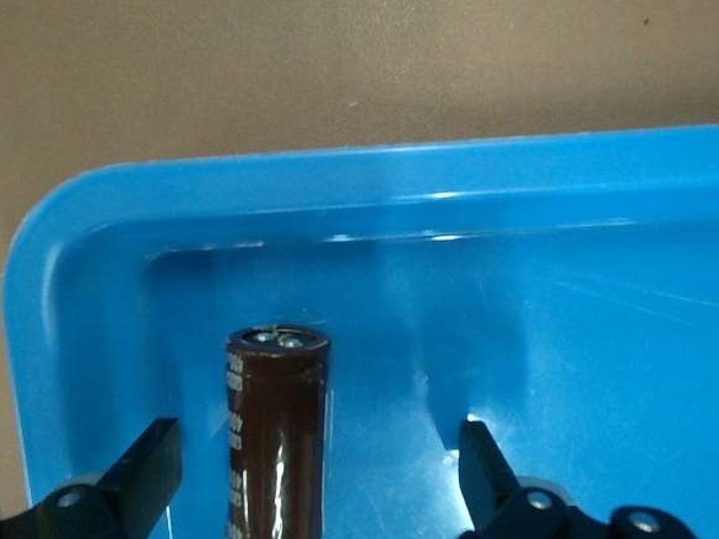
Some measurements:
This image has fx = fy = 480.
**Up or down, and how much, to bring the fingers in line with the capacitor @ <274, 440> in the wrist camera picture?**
up 1.9 cm

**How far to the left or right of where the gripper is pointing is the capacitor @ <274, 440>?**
left 1.0 cm

